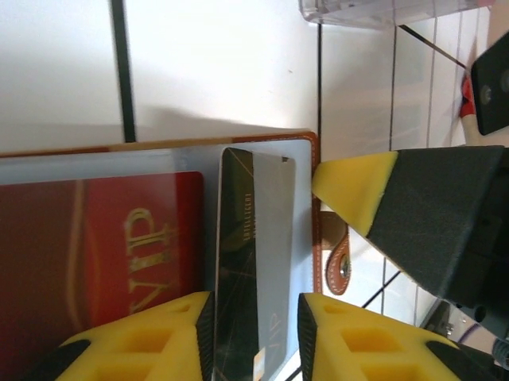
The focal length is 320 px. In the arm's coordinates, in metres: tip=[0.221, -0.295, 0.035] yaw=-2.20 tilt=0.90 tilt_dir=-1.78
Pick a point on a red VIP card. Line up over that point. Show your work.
Red VIP card: pixel (98, 250)
Spot straight below the gripper: (238, 298)
Error right in the picture ≈ -0.040 m
Error up in the picture ≈ 0.024 m
Picture right, in the arm's axes = (cos(yaw), sin(yaw)) = (cos(-2.20), sin(-2.20)) = (-0.589, -0.808)
Picture up, in the arm's axes = (-sin(yaw), cos(yaw)) = (0.808, -0.589)
Move = error right × picture right + error up × picture up = -0.040 × (-0.589, -0.808) + 0.024 × (0.808, -0.589) = (0.043, 0.018) m
New position = tip + move = (0.221, -0.295) + (0.043, 0.018) = (0.264, -0.277) m
Distance to move = √(0.043² + 0.018²) = 0.047 m
Lined up already (within 0.02 m)? 0.047 ≥ 0.02, so no
